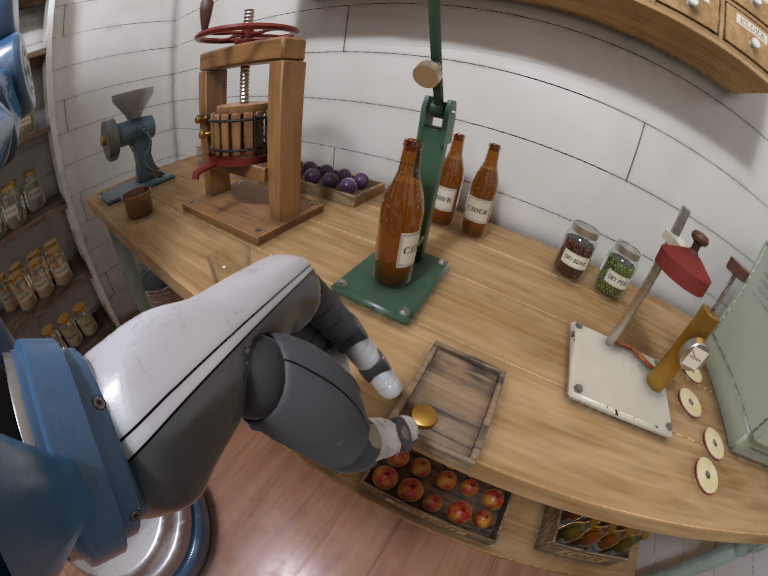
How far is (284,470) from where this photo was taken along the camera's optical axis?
957mm

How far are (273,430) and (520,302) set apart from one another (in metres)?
0.491

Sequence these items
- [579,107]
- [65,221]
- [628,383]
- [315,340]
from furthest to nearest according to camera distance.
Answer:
[65,221], [579,107], [628,383], [315,340]

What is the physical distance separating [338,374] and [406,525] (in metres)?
1.084

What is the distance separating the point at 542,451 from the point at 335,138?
93.1 cm

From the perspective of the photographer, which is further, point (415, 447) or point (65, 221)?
point (65, 221)

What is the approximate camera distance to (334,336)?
201mm

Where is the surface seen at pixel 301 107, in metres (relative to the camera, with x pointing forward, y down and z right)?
(0.481, -0.328, -0.150)

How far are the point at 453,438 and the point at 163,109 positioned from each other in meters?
1.817

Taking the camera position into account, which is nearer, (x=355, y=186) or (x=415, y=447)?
(x=415, y=447)

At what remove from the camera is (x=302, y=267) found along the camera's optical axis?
0.156m

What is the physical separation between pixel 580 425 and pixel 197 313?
0.415 metres

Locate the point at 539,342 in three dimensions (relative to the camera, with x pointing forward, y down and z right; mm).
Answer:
(424, 83, 237)

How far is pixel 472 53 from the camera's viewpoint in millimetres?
565

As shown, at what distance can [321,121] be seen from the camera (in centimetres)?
85.6

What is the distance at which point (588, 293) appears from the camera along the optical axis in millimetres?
557

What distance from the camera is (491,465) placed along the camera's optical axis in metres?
0.268

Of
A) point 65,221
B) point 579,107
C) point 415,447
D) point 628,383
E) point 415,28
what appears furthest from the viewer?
point 65,221

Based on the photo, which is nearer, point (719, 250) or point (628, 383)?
point (628, 383)

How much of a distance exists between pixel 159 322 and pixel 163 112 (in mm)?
1762

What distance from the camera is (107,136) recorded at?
55.0 cm

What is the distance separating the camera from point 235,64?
1.418 feet

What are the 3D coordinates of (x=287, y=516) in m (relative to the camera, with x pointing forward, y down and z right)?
(0.818, 0.784, -0.331)
